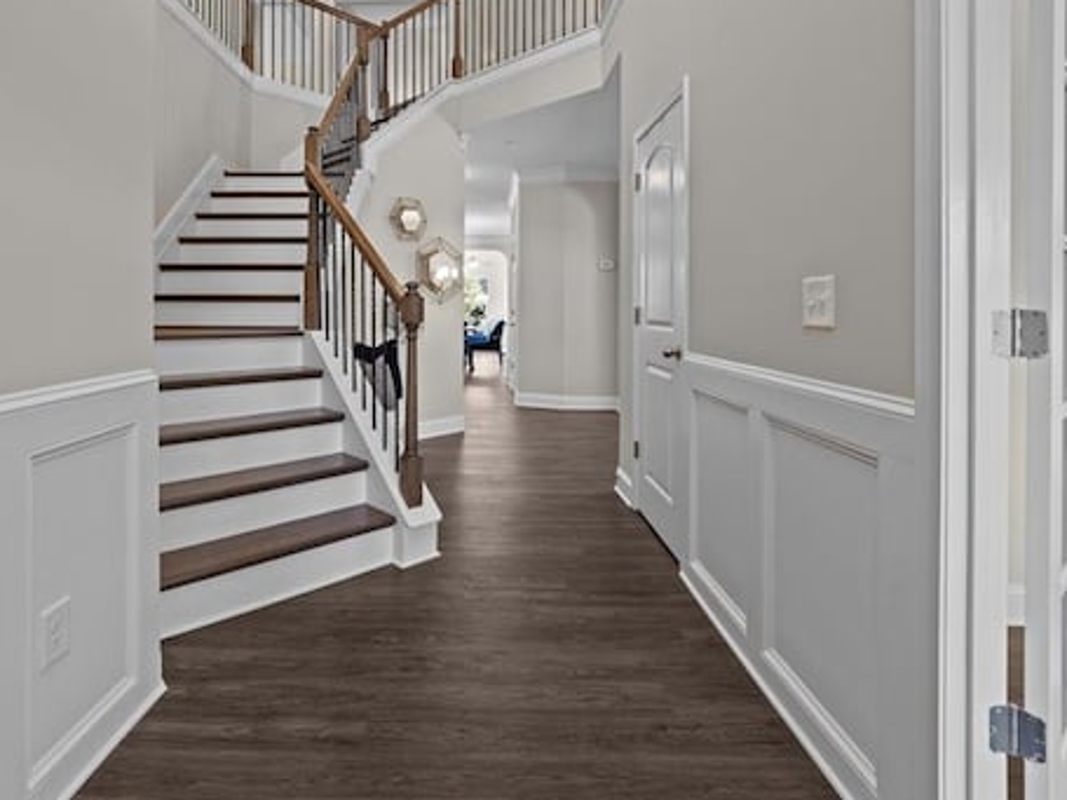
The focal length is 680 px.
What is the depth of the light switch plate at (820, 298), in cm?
166.7
